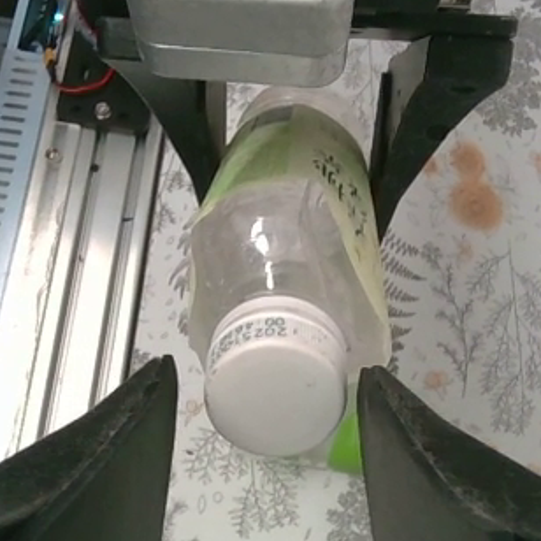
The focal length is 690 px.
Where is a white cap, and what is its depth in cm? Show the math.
Position in the image: (276, 380)
Edge pixels: (276, 297), (276, 455)
Apparent size = 455 - 297 = 158 px
Real size ≈ 3.3 cm
Distance = focal length × real size / apparent size = 690 × 3.3 / 158 = 14.4 cm
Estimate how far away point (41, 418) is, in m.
0.454
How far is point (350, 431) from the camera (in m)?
0.425
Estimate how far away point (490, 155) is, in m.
0.584
